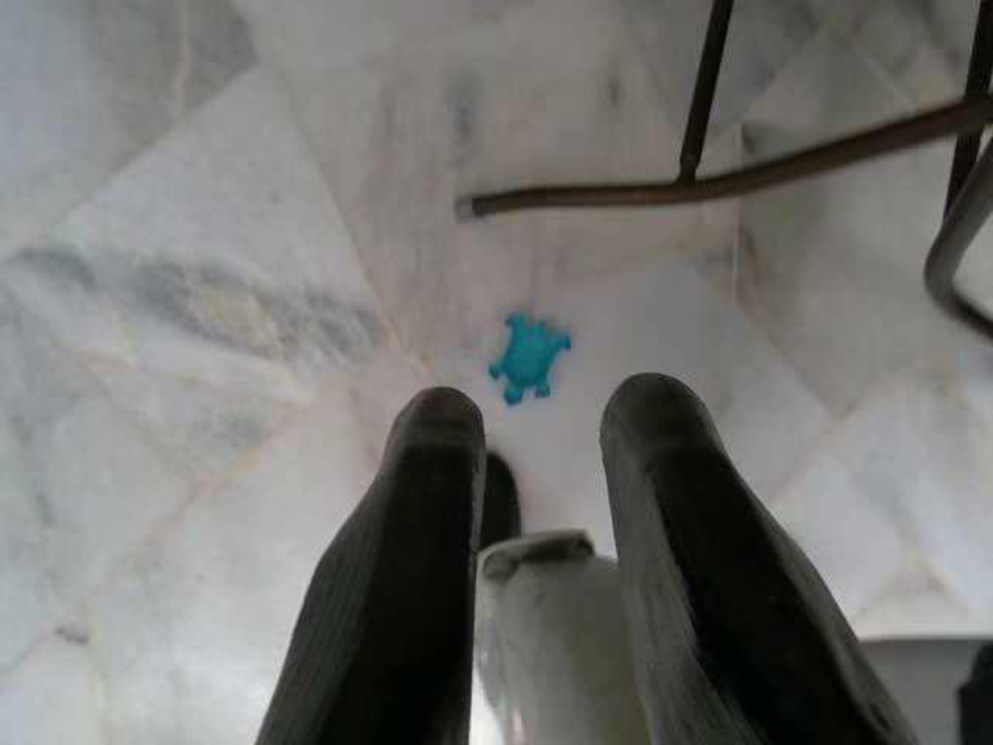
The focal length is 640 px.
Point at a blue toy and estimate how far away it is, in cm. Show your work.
Pixel: (531, 354)
Opposite edges: (511, 406), (543, 320)
Size in the image = √((543 − 511)² + (406 − 320)²) = 92 px
True size ≈ 9.4 cm
Distance = focal length × true size / size in the image = 640 × 9.4 / 92 = 65.4 cm
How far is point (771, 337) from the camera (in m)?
0.67
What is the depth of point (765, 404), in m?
0.67
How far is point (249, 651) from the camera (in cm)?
62.0
